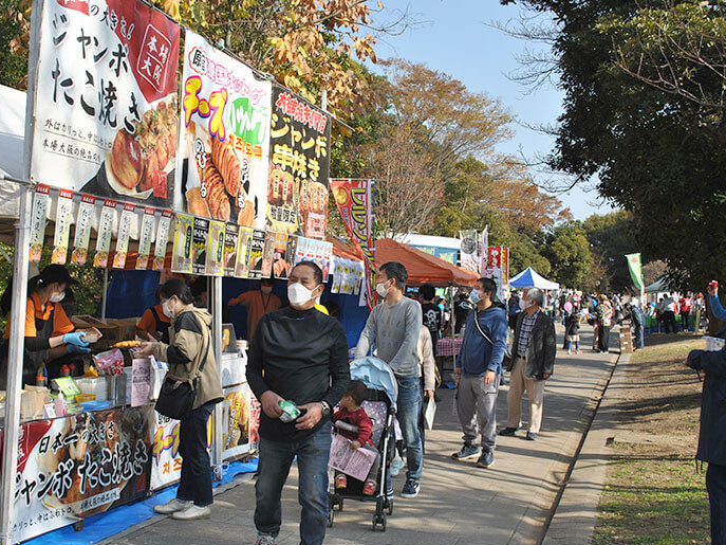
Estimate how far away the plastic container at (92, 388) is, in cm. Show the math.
Edges: (75, 383), (109, 383)
Physical size ≈ 27.8 cm
Size in the image = 109 - 75 = 34 px
Focal length ≈ 760 px
Depth = focal length · physical size / size in the image = 760 · 27.8 / 34 = 621.4 cm
